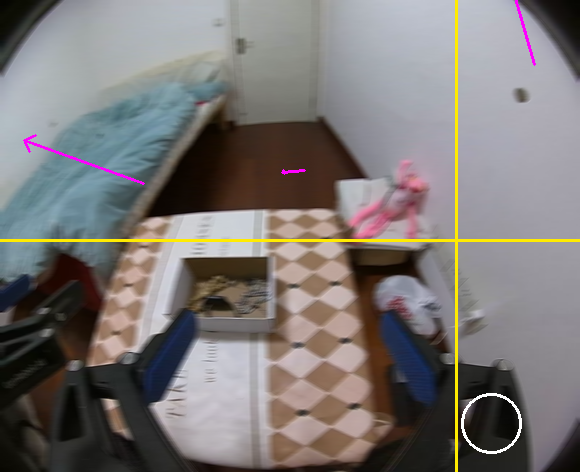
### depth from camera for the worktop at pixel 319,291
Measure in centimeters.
43.0 centimeters

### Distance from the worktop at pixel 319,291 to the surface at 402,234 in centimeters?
62.5 centimeters

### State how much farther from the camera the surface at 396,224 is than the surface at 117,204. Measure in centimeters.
37.9 centimeters

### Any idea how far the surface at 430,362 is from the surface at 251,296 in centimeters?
38.2 centimeters

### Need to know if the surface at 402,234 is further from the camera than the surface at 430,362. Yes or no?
yes

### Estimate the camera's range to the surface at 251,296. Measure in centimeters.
42.0 centimeters

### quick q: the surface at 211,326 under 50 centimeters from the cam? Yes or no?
yes

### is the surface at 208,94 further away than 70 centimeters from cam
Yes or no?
yes

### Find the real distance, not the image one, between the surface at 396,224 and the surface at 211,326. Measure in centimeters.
85.5 centimeters

